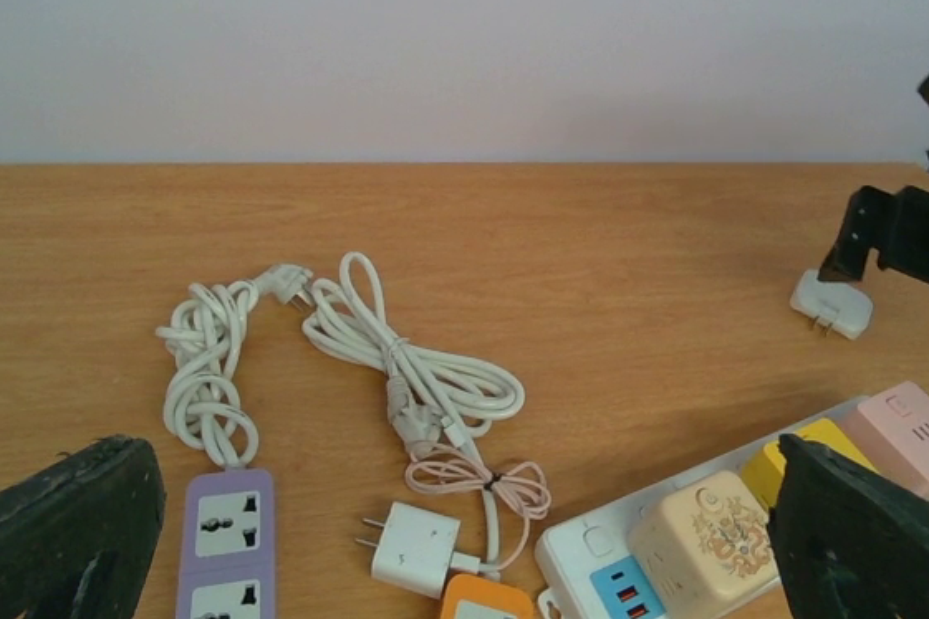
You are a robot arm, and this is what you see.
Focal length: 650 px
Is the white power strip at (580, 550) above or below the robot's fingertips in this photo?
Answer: The white power strip at (580, 550) appears below the robot's fingertips in the photo.
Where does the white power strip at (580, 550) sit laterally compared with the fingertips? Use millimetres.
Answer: Best guess: 68 mm right.
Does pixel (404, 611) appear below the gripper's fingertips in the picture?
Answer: Yes.
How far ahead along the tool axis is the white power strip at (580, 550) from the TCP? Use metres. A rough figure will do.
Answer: Around 0.19 m forward.
